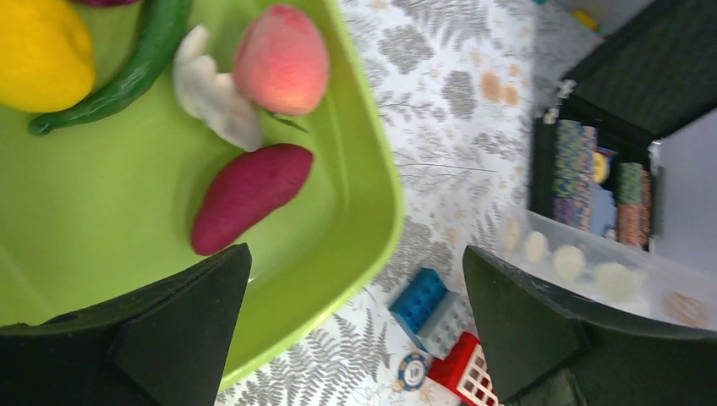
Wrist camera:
(1) Switching this landscape shot to portrait by rotating it 90 degrees to the right, is the pink peach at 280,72 above or below the yellow lemon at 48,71?
Solution: below
(2) Scanning the photo bottom row first and moving up, which gets encountered later, the red fruit at 257,183 or the yellow lemon?
Solution: the yellow lemon
(3) If the image were mistakenly rotated a full 360 degrees, which side of centre would the yellow lemon land on, right or left?
Solution: left
(4) If grasping right here misses the pink peach, should the retry be further to the left or right in the camera view?
Solution: left
